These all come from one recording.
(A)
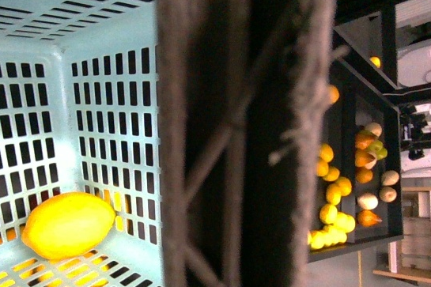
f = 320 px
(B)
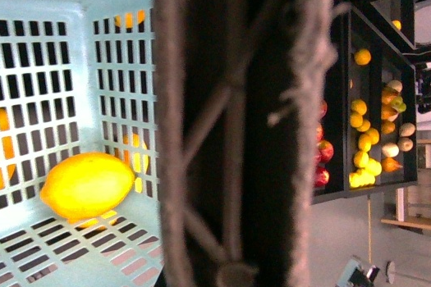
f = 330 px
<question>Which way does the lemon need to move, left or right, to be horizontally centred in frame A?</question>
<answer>right</answer>
